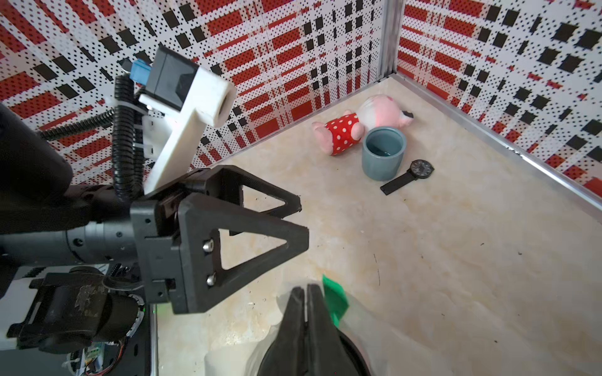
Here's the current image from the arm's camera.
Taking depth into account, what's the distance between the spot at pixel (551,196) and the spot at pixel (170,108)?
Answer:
I'd say 55.7 cm.
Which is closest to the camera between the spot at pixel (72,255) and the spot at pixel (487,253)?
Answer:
The nearer one is the spot at pixel (72,255).
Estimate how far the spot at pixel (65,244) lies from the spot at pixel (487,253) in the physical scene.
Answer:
Around 49.1 cm.
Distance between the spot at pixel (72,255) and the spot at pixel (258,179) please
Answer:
Around 14.0 cm.
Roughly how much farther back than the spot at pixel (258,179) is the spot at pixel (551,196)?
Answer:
14.7 cm.
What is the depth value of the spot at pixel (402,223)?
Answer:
The depth is 38.0 cm.
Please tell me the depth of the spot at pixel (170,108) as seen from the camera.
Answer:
The spot at pixel (170,108) sits about 13.6 cm away.
